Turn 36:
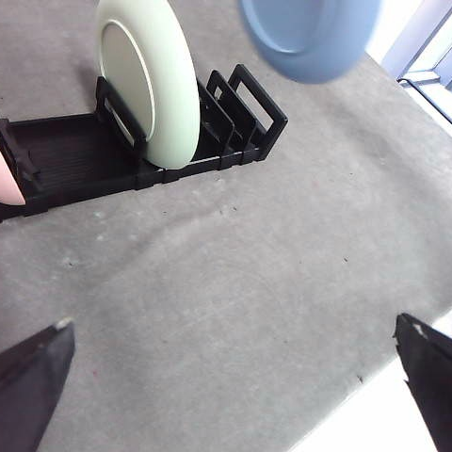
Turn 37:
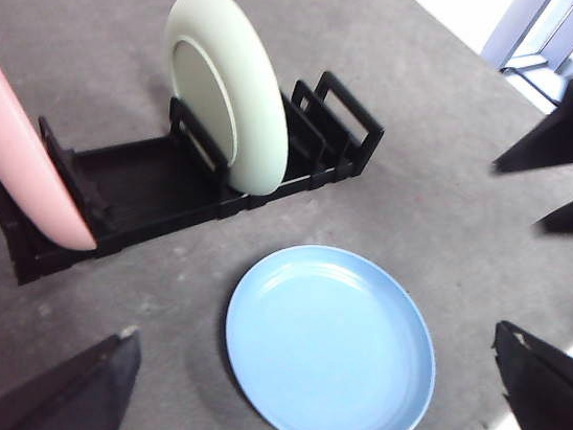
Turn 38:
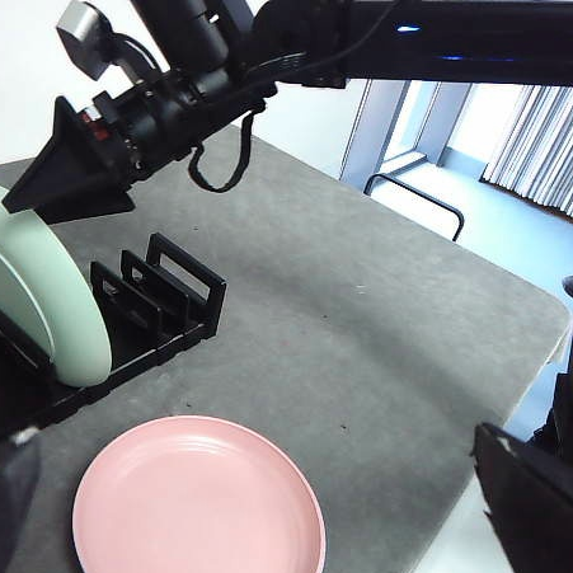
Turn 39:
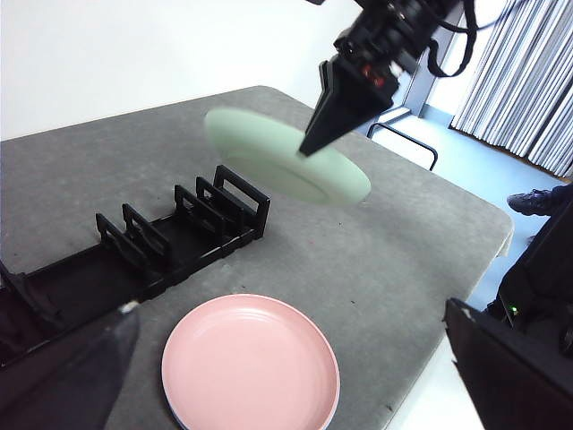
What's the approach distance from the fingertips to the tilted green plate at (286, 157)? 30 cm
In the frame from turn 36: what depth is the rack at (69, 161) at 49 cm
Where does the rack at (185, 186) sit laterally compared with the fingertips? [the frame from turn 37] left by 14 cm
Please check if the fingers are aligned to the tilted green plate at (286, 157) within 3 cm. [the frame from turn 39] yes
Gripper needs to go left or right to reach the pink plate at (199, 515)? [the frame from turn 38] left
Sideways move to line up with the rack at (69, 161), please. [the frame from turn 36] left by 19 cm
